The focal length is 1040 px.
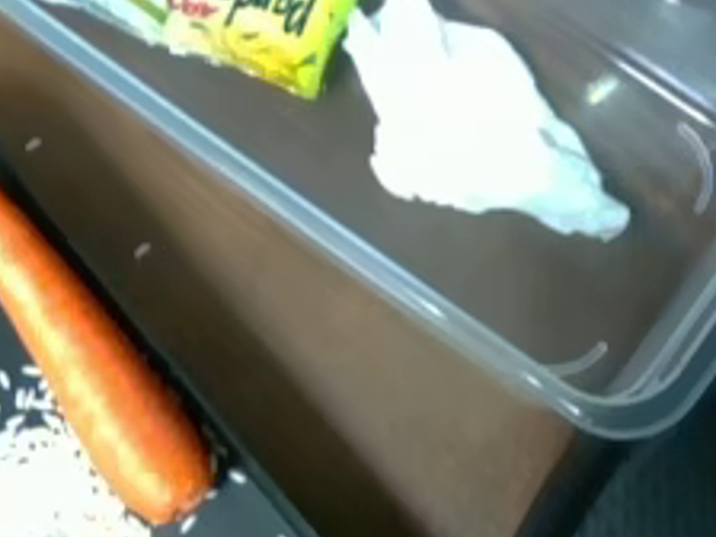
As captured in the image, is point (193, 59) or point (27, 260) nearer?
point (27, 260)

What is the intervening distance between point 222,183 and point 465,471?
0.124m

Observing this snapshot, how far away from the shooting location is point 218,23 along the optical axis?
34.3 cm

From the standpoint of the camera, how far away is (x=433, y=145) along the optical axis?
0.313m

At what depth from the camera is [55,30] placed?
0.304 meters

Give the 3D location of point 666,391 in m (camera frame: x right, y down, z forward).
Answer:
(0.073, 0.029, 0.246)

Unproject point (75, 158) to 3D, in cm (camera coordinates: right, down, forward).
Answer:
(-9.7, -3.8, 35.8)

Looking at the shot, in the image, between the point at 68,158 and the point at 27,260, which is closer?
the point at 27,260

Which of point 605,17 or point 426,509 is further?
point 605,17

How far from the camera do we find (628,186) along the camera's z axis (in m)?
0.336

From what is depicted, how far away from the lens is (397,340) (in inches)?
13.12

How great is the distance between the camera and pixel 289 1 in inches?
13.44

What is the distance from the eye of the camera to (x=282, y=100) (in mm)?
352

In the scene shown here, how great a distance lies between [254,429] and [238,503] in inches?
0.94

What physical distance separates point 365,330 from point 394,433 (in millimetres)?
34

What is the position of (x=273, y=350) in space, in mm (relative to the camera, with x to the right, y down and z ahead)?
(-27, 26, 336)

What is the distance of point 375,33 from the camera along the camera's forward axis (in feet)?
1.082

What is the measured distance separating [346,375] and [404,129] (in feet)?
0.263

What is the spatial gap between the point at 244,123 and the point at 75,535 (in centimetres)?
14.3

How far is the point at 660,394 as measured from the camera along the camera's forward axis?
0.247 m

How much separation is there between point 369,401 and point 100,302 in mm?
89
